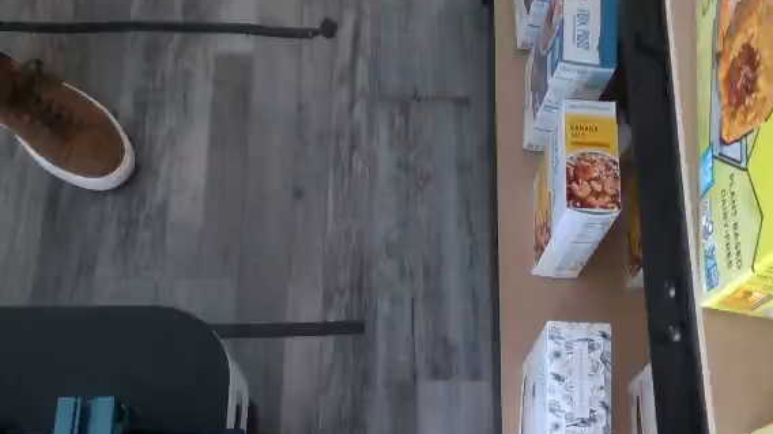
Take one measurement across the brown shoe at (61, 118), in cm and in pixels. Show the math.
Actual size ≈ 10.4 cm
Opposite edges: (34, 157), (81, 92)
Size in pixels = √((81 - 34)² + (157 - 92)²) = 80 px
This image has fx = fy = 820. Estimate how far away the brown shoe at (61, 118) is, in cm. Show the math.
Distance from the camera = focal length · actual size / size in pixels = 820 · 10.4 / 80 = 106.6 cm
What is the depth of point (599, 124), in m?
0.861
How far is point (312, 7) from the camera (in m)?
1.220
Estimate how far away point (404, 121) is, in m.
1.162
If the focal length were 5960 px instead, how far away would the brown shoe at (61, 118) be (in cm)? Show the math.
Distance from the camera = focal length · actual size / size in pixels = 5960 · 10.4 / 80 = 774.8 cm
